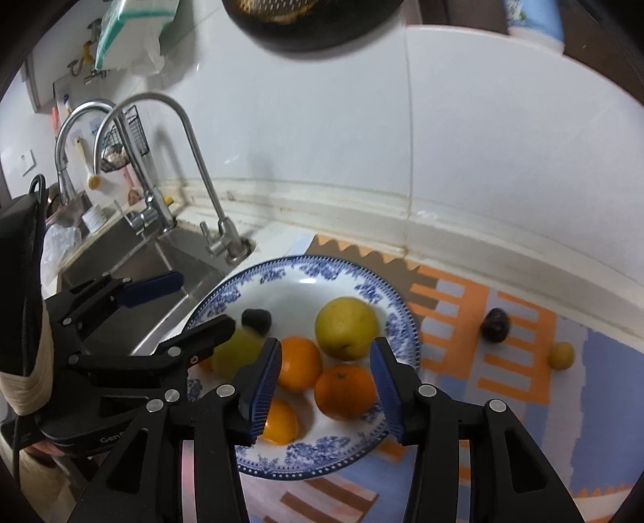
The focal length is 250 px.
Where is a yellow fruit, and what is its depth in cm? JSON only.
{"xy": [280, 429], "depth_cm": 13.5}
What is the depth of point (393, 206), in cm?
26.3
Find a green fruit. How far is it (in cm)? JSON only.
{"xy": [347, 326], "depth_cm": 16.3}
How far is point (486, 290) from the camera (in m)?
0.210
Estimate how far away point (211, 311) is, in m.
0.235
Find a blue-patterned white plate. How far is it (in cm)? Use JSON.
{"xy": [292, 287], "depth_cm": 25.1}
